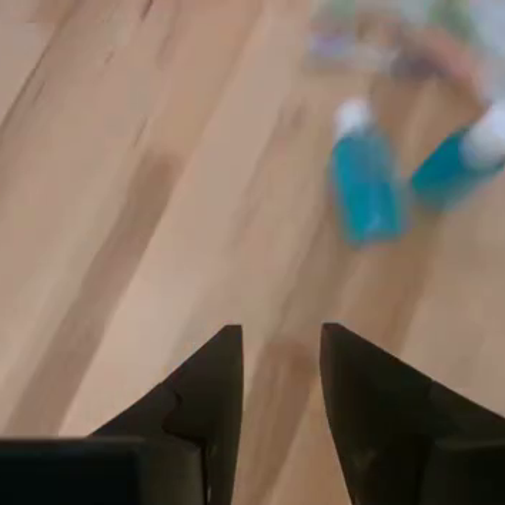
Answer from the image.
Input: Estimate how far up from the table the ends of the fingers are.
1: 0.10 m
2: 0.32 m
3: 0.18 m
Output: 3
